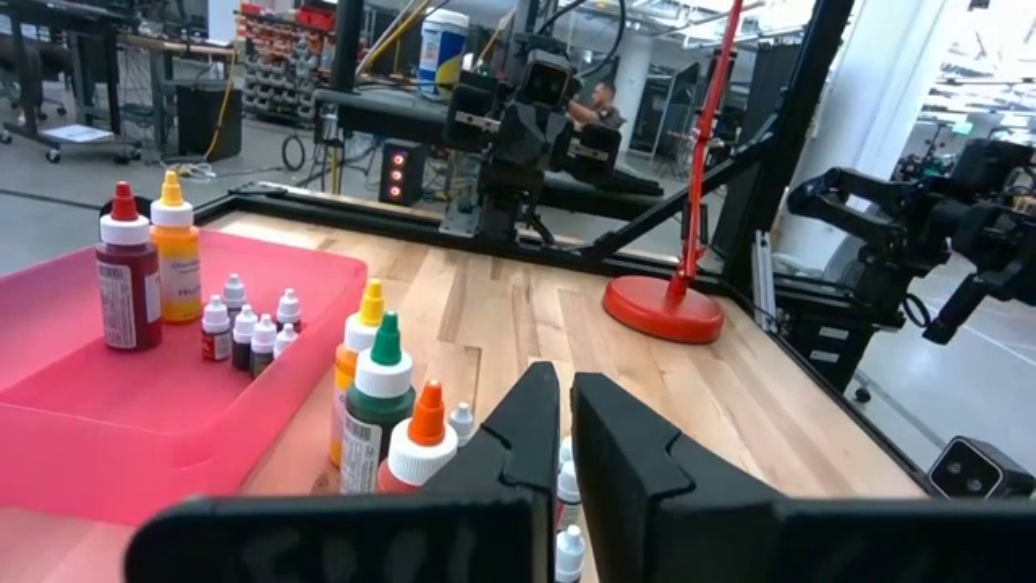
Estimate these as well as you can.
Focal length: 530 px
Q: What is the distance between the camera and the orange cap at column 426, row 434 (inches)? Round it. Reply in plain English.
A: From the viewpoint of this photo, the orange cap at column 426, row 434 is 8 in away.
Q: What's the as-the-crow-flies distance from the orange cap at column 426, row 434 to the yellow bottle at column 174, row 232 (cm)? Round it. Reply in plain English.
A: The actual distance between the orange cap at column 426, row 434 and the yellow bottle at column 174, row 232 is close to 32 cm.
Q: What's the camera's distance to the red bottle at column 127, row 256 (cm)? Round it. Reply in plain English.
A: The camera sees the red bottle at column 127, row 256 at a depth of 37 cm.
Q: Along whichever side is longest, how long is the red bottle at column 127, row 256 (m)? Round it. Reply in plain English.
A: The overall length of the red bottle at column 127, row 256 works out to 0.12 m.
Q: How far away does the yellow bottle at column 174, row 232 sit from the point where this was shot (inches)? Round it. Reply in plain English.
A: In camera coordinates, the yellow bottle at column 174, row 232 has a depth of 16 in.
